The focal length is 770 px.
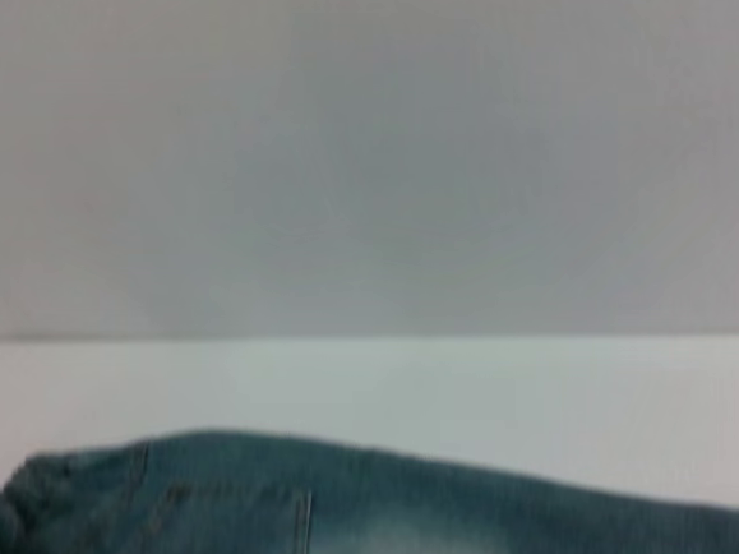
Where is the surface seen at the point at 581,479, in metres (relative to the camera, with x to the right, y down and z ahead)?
(0.118, 0.112, 0.429)

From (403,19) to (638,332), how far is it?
24.7cm

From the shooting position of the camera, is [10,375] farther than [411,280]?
Yes

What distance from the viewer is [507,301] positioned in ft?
1.706

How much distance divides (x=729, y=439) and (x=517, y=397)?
0.129 metres

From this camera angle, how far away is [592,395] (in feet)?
1.572

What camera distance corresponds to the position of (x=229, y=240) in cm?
58.2

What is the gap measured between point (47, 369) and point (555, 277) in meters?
0.515

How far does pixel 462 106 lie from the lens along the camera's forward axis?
434 millimetres

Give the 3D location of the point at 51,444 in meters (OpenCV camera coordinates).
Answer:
(-0.264, 0.140, 0.653)

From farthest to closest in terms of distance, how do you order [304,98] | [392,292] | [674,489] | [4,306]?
[4,306], [392,292], [304,98], [674,489]

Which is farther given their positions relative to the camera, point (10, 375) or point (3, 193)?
point (10, 375)

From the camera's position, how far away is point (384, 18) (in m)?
0.418

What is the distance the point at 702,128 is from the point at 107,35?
0.360m

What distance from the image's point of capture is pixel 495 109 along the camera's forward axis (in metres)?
0.425

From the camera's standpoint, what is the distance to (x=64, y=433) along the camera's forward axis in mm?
658

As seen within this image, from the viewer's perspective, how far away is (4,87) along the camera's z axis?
1.856ft

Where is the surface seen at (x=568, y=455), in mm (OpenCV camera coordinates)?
(115, 103, 447)

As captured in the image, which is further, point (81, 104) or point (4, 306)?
point (4, 306)

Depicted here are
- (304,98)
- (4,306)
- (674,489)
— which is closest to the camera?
(674,489)

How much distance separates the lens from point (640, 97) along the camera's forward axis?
0.388 m

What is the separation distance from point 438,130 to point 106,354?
1.451ft

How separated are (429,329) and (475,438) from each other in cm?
10.6
